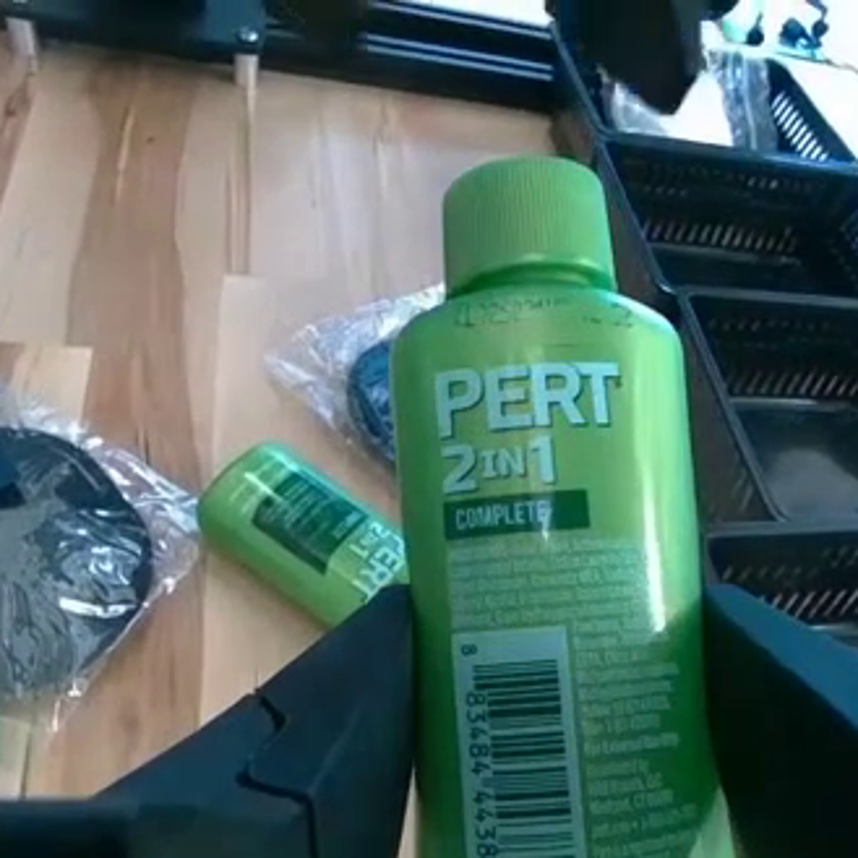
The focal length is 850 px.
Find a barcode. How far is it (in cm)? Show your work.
Pixel: (535, 757)
Endpoints: (462, 787), (576, 778)
Apparent size = √((576 - 462)² + (787 - 778)²) = 114 px
Real size ≈ 1.2 cm
Distance from the camera = focal length · real size / apparent size = 850 · 1.2 / 114 = 8.9 cm
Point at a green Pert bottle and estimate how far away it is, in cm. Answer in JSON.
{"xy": [535, 522], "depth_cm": 9.3}
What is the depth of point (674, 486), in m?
0.099
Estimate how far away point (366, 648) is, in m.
0.085
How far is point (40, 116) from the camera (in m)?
0.386
